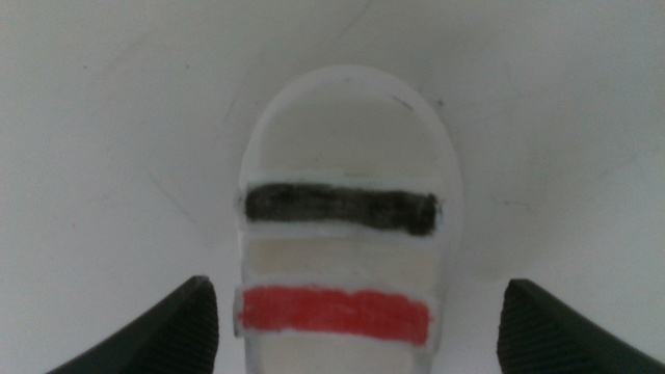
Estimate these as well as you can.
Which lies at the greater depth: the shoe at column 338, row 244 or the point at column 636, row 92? point at column 636, row 92
